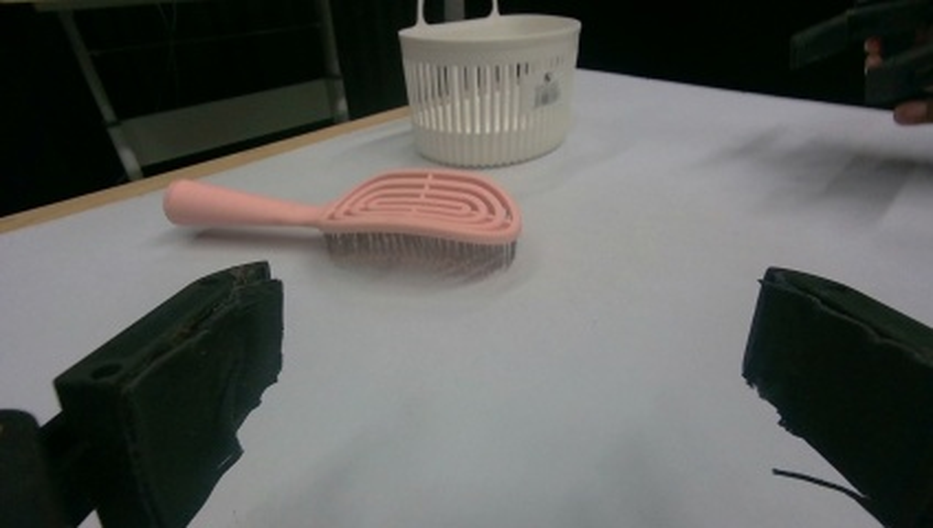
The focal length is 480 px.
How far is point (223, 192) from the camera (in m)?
0.31
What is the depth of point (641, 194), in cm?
35.4
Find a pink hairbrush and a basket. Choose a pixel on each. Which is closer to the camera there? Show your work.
Pink hairbrush: at (436, 216), depth: about 26.3 cm
Basket: at (491, 64), depth: about 35.4 cm
Depths: 26.3 < 35.4
Closer to the camera: pink hairbrush
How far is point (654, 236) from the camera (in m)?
0.30
